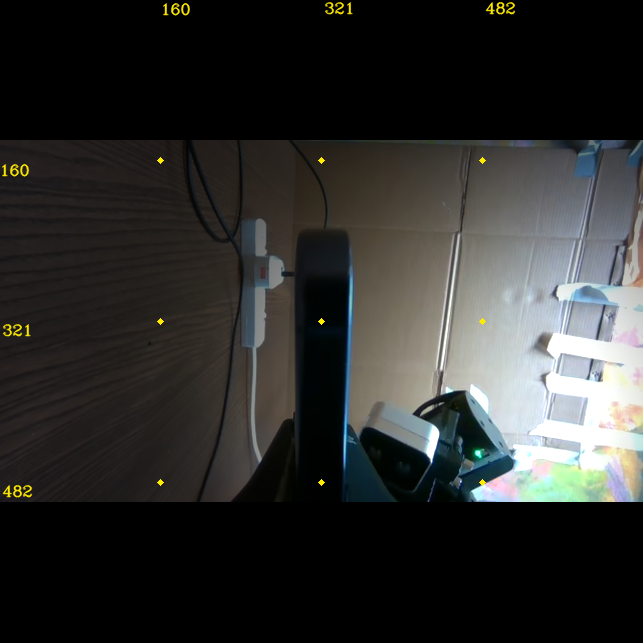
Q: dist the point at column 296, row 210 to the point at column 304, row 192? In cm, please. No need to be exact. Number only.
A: 5
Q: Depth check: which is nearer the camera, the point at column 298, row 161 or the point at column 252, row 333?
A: point at column 252, row 333
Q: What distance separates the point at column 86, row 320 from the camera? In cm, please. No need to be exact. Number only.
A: 22
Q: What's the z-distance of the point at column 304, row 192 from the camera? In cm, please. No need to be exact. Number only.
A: 89
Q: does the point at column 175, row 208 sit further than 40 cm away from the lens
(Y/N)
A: N
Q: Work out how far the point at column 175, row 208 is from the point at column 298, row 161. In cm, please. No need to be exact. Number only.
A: 64
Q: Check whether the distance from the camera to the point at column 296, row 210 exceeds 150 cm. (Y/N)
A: N
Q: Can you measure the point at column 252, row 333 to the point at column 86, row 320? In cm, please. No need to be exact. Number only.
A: 32
